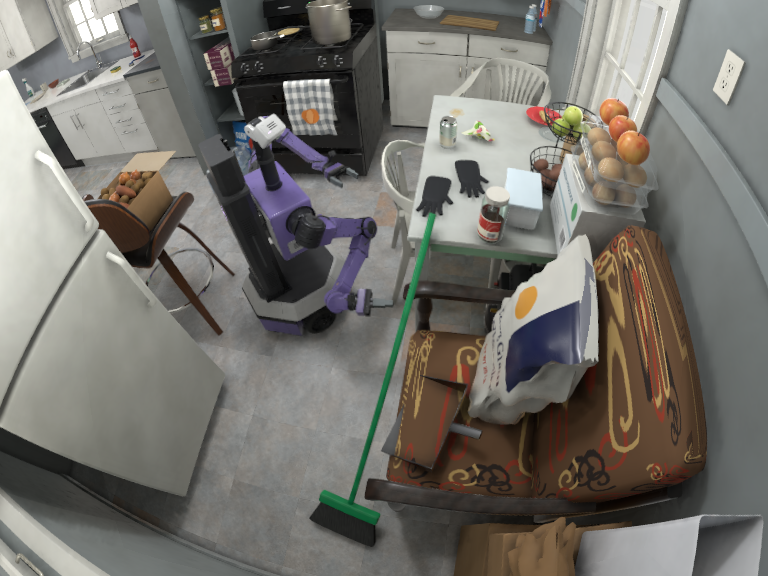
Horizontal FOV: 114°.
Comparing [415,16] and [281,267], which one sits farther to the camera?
[415,16]

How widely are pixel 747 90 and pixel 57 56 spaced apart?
5.129 meters

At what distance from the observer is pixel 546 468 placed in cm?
91.2

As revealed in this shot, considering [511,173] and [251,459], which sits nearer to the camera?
[511,173]

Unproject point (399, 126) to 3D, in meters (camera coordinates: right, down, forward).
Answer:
(0.124, -1.296, 2.904)

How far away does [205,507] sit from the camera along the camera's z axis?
1.354m

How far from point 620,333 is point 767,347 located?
0.342 m

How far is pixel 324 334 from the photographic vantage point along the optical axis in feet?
6.050

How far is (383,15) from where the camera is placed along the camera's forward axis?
2558 mm

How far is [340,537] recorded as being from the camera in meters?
1.290

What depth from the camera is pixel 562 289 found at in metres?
0.822

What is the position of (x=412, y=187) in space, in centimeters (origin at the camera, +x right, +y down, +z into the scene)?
(18.6, -65.5, 244.7)

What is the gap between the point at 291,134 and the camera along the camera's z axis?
1.764m

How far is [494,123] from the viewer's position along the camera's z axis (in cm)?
153.6

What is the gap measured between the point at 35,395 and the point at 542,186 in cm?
165.2

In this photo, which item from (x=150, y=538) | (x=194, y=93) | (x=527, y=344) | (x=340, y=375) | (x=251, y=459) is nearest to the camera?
(x=527, y=344)

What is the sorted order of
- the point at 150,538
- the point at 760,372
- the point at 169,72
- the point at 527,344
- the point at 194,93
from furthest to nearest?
the point at 194,93 → the point at 169,72 → the point at 150,538 → the point at 527,344 → the point at 760,372

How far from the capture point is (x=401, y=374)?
170.1 cm

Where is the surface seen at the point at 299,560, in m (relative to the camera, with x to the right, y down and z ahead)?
(-0.334, 1.078, 1.233)

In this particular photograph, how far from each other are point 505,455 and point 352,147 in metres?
1.933

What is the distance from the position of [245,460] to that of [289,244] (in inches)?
37.40

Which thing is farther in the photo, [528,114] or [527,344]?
[528,114]

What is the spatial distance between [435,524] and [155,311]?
1302mm
